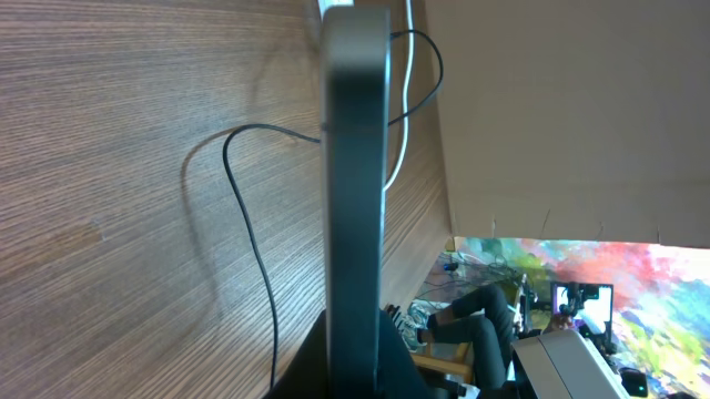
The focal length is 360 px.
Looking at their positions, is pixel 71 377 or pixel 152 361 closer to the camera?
pixel 71 377

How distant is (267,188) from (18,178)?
21.0 centimetres

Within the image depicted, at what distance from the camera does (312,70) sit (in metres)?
0.461

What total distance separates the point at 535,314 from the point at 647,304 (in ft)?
2.080

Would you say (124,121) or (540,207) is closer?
(124,121)

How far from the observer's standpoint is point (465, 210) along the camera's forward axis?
0.933 meters

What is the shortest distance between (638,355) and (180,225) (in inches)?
115.18

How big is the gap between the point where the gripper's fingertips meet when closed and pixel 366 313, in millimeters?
39

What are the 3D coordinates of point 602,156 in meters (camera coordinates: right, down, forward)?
(0.510, -0.091, 0.735)

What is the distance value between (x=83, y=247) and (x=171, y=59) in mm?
165

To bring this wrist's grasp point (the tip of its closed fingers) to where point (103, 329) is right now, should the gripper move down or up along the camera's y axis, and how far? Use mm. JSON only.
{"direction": "down", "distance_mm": 61}

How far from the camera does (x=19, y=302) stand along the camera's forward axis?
220mm

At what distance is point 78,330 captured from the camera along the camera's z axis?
247 mm

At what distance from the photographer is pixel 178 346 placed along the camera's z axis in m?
0.309

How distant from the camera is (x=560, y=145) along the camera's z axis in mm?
763

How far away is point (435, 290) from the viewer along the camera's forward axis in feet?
7.908

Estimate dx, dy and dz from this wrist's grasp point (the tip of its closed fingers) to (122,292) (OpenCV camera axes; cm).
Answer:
(-17.6, 3.6, 17.5)

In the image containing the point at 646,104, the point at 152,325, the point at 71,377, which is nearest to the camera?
the point at 71,377

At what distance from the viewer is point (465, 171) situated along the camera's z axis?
2.911ft

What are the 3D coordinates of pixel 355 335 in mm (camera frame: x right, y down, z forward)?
(0, 23, 61)

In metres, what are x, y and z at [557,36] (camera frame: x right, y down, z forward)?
(0.390, -0.319, 0.689)

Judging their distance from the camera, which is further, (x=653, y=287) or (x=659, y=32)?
(x=653, y=287)

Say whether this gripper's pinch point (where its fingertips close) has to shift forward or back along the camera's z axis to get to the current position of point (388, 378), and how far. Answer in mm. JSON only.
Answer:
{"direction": "back", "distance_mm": 35}

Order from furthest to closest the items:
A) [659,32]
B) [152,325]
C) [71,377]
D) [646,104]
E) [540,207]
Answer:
[540,207] > [646,104] > [659,32] > [152,325] > [71,377]

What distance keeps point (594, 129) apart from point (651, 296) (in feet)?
6.523

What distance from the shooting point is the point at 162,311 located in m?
0.298

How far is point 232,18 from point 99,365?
321mm
